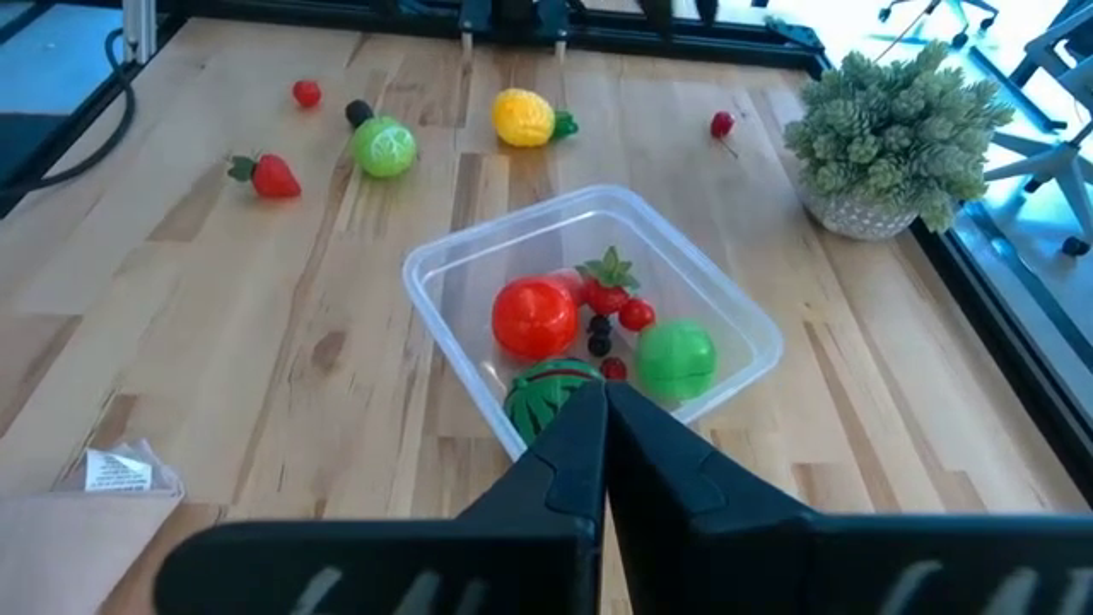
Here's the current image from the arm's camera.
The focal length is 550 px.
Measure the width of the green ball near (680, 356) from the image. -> Roughly 4.8 cm
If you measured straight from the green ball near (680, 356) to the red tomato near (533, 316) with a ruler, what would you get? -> Roughly 8.8 cm
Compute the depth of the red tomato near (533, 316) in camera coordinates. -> Roughly 32.7 cm
